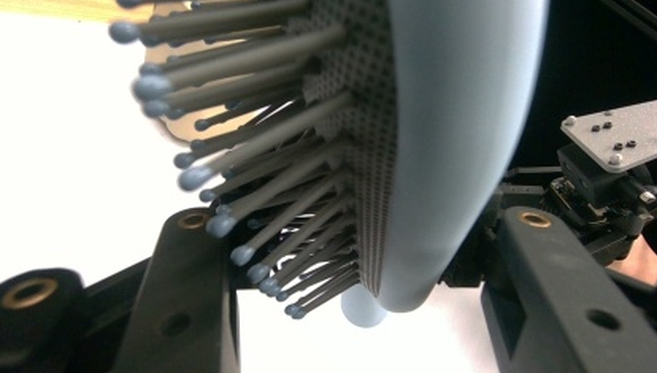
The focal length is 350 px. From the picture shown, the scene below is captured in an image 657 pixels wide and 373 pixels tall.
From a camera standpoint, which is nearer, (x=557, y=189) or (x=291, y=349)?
(x=291, y=349)

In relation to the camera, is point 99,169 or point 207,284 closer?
point 207,284

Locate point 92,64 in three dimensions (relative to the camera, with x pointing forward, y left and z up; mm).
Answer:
(295, 203, 106)

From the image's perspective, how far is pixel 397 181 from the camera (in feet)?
0.198

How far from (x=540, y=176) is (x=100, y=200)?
32.3 centimetres

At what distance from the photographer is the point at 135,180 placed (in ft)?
0.807

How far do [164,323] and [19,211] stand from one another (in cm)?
20.7

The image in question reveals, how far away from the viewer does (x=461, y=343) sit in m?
0.308

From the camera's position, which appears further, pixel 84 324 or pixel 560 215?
pixel 560 215

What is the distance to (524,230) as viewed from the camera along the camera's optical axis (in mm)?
75

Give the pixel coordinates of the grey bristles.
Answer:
(254, 178)

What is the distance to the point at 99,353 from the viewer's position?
64 mm

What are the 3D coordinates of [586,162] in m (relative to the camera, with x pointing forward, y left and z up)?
(0.223, -0.169, 0.016)

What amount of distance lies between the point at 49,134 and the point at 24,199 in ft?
0.185

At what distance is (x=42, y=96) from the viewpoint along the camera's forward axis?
0.823 ft

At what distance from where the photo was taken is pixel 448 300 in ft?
1.102

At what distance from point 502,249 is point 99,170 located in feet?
0.835

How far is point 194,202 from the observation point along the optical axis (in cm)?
26.0
